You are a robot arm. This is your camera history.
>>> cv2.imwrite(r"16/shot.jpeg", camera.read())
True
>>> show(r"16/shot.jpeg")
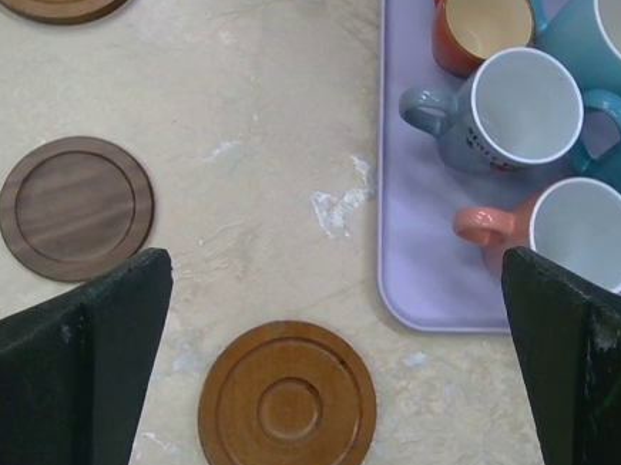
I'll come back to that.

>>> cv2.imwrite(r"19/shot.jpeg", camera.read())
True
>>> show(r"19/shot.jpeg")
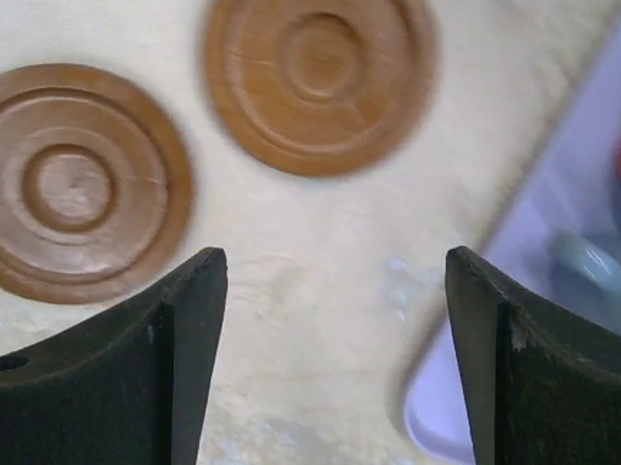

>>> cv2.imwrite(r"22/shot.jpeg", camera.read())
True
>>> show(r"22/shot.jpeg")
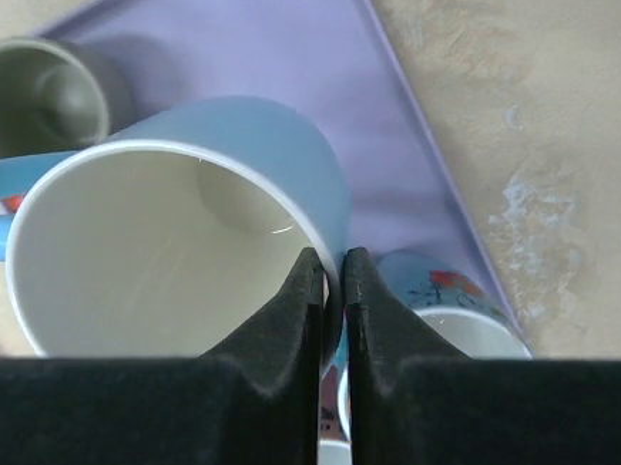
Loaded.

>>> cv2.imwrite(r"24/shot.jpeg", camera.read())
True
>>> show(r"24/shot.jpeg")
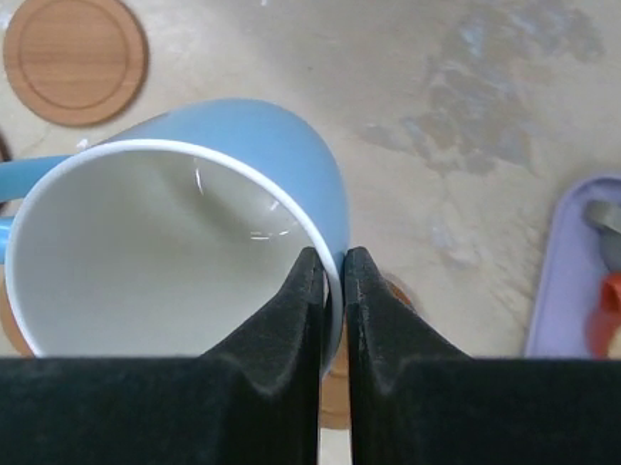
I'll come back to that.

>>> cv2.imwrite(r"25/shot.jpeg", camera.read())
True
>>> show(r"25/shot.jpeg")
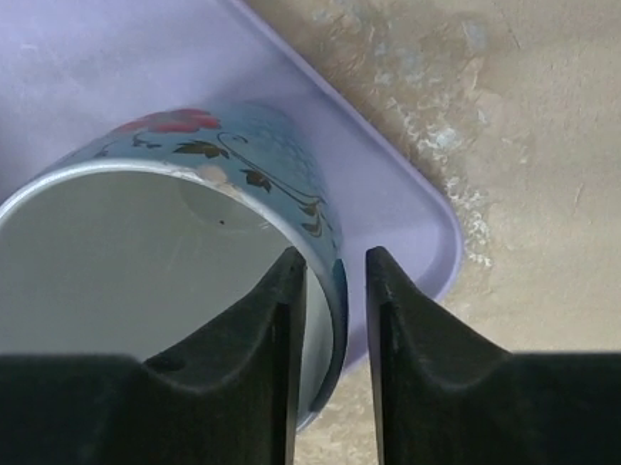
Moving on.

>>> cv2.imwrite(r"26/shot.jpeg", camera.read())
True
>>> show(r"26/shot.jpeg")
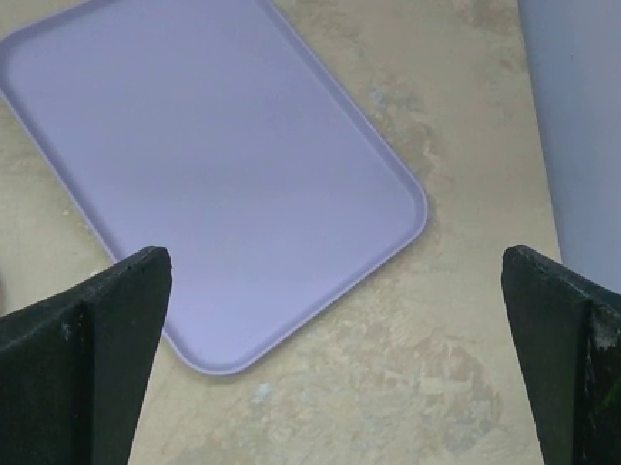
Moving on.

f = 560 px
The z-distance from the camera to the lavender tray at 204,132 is 43.6 cm.
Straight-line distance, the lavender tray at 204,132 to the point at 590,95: 32.6 cm.
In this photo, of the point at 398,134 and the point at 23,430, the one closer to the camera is the point at 23,430.
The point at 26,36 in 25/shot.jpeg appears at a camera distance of 19.9 cm.
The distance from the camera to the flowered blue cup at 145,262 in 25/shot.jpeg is 18.2 cm.
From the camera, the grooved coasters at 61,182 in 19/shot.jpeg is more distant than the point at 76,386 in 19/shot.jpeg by 18.8 cm.
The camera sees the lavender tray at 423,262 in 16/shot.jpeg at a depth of 37.7 cm.
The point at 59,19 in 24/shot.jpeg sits 35.3 cm from the camera.
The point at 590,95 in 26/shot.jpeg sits 46.0 cm from the camera.
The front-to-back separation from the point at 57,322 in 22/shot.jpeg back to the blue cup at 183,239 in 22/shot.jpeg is 4.8 cm.
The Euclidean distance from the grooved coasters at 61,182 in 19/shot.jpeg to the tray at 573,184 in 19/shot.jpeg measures 25.5 cm.
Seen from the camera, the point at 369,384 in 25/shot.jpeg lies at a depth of 26.6 cm.
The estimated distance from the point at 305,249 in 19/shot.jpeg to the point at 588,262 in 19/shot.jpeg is 13.2 cm.
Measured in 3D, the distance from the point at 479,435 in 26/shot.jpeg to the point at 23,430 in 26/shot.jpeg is 38.0 cm.
